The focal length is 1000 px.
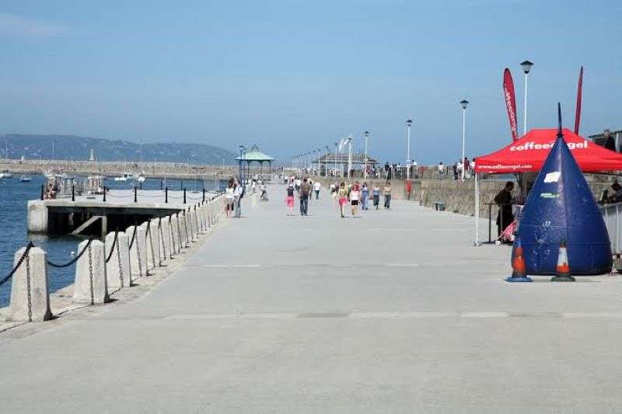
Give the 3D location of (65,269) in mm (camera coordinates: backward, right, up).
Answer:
(-33062, -8085, -2050)

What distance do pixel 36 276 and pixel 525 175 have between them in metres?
16.4

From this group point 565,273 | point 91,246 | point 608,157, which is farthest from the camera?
point 608,157

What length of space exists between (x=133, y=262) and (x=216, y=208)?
22.3 metres

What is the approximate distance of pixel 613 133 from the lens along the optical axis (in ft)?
88.1

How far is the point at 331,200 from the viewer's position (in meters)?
68.4

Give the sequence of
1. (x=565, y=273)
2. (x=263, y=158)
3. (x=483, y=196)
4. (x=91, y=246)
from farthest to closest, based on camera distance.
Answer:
1. (x=263, y=158)
2. (x=483, y=196)
3. (x=565, y=273)
4. (x=91, y=246)

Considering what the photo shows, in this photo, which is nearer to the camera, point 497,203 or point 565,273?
point 565,273

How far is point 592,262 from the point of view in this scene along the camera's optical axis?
17703 millimetres

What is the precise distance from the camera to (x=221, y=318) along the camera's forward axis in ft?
41.1

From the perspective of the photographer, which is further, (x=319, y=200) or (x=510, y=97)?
(x=319, y=200)

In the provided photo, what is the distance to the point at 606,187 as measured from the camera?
35.4 meters

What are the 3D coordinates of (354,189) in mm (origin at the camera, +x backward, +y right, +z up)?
(-44312, 1941, 756)

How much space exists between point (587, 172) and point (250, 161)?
157 feet

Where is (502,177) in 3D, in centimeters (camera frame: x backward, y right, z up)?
(-6881, 1315, 203)

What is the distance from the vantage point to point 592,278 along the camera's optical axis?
1742 cm

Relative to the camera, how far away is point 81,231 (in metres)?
55.2

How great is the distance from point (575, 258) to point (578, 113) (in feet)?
29.0

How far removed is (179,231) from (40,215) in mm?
28331

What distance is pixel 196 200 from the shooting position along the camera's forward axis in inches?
2357

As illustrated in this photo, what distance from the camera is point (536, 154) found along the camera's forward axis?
76.3 ft

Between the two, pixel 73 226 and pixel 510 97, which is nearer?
pixel 510 97

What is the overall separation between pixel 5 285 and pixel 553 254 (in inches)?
625
